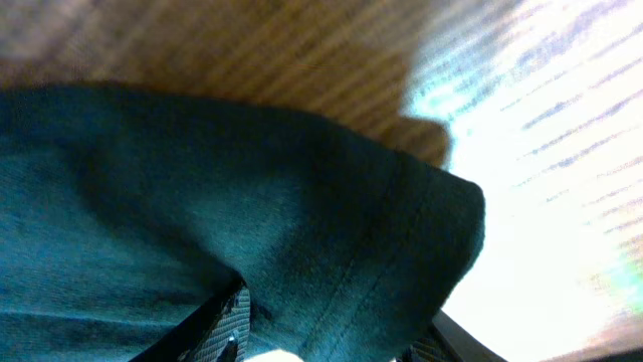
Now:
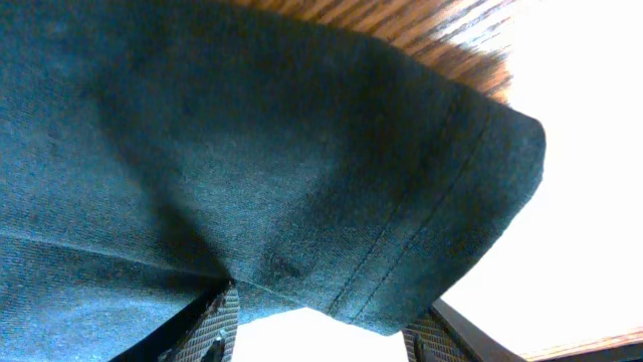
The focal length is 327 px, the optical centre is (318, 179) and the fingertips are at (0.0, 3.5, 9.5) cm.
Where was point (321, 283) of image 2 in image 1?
[290, 327]
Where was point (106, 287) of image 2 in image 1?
[80, 349]
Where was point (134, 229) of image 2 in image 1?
[109, 290]
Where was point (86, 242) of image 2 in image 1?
[60, 308]
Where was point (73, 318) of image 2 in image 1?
out of view
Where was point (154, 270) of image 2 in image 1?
[129, 328]
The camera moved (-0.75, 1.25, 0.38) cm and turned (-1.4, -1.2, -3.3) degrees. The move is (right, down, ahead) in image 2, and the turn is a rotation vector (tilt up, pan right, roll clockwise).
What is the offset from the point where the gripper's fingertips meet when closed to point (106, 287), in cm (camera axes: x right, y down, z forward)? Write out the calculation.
In image 1: (80, 349)
Lens distortion: small
Corrected for the turn = (80, 349) rotated by (1.4, 1.2, 3.3) degrees = (84, 323)
Disparity in y = 323 − 287 = 36 px
Pixels from centre = 323 − 179 = 144 px
Depth = (focal length × move down − pixels from centre × move ahead) / disparity = (327 × 1.25 − 144 × 0.38) / 36 = (408.75 − 54.72) / 36 = 354.03 / 36 = 9.8 cm
Right of the camera = (x − centre x) × depth / focal length = (106 − 318) × 9.8 / 327 = -6.4 cm
Down from the camera = (y − centre y) × depth / focal length = (287 − 179) × 9.8 / 327 = 3.2 cm
From the fingertips = (right, down, depth) − fingertips = (-6.4, 3.2, 9.8) − (0.0, 3.5, 9.5) = (-6.4, -0.3, 0.3) cm
Between the fingers? no
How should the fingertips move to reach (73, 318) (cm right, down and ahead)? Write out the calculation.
In image 1: out of view, so can't triangulate
Depth ≈ 9.6 cm
Right of the camera = (x − centre x) × depth / focal length = (73 − 318) × 9.6 / 327 = -7.2 cm
Down from the camera = (y − centre y) × depth / focal length = (318 − 179) × 9.6 / 327 = 4.1 cm
From the fingertips = (right, down, depth) − fingertips = (-7.2, 4.1, 9.6) − (0.0, 3.5, 9.5) = (-7.2, 0.6, 0.1) cm
Between the fingers? no
